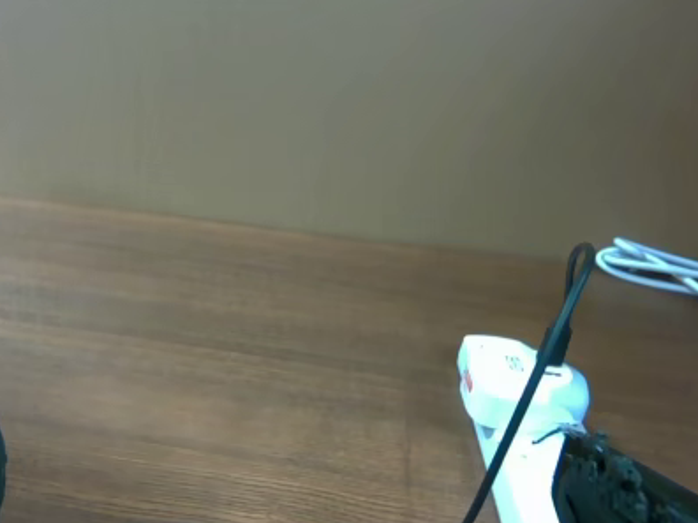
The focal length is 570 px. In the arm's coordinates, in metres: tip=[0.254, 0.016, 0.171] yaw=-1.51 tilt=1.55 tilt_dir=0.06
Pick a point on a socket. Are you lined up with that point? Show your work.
Socket: at (494, 384)
Spot straight below the gripper: below the image
Offset right in the image ~ 0.138 m
Offset up in the image ~ 0.201 m
Image right, in the arm's axes = (cos(yaw), sin(yaw)) = (cos(-1.51), sin(-1.51)) = (0.061, -0.998)
Image up, in the arm's axes = (-sin(yaw), cos(yaw)) = (0.998, 0.061)
Move = offset right * image right + offset up * image up = 0.138 * (0.061, -0.998) + 0.201 * (0.998, 0.061) = (0.209, -0.125) m
New position = tip + move = (0.254, 0.016) + (0.209, -0.125) = (0.463, -0.109) m
Length of the move = sqrt(0.209**2 + (-0.125)**2) = 0.244 m
Lined up (within 0.02 m)? 0.244 >= 0.02, so no
